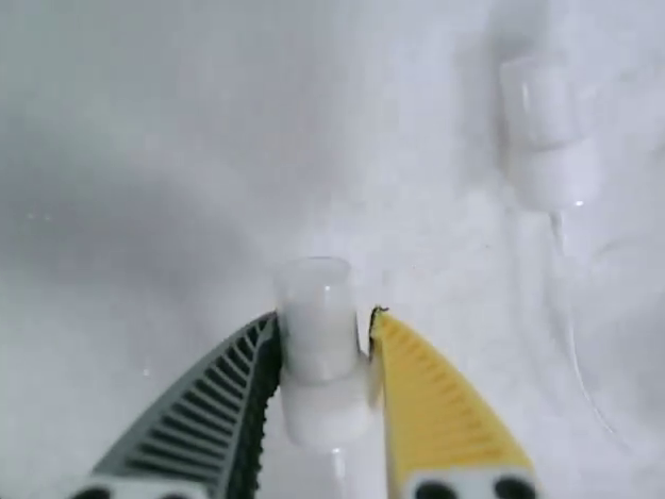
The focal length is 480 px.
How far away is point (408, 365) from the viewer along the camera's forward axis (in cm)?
11.4

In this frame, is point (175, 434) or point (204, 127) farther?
point (204, 127)

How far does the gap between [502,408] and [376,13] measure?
0.148 meters

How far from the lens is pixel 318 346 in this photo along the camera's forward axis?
123 millimetres

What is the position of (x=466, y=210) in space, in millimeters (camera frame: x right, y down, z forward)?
(42, -12, 154)

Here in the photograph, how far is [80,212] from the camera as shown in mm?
150

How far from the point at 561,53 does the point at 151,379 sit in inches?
6.85

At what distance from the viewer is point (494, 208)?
0.154m

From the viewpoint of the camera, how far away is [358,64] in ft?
0.448

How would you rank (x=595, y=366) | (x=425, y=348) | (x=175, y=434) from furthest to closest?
(x=595, y=366)
(x=425, y=348)
(x=175, y=434)

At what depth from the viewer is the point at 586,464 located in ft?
0.668

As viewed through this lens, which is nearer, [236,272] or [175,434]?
[175,434]

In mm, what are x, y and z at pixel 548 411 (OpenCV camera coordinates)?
(83, 62, 189)

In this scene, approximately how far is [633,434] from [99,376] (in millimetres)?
211

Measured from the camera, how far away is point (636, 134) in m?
0.147

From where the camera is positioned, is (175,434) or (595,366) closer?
(175,434)

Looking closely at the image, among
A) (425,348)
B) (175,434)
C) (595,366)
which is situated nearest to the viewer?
(175,434)

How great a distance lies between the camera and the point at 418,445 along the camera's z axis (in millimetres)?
88

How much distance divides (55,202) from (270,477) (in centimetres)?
13.8

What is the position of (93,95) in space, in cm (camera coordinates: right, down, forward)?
(-6.8, -4.4, 13.5)

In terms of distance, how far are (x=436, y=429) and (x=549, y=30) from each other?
110 mm

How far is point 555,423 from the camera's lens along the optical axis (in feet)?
0.630

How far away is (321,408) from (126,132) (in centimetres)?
9.5
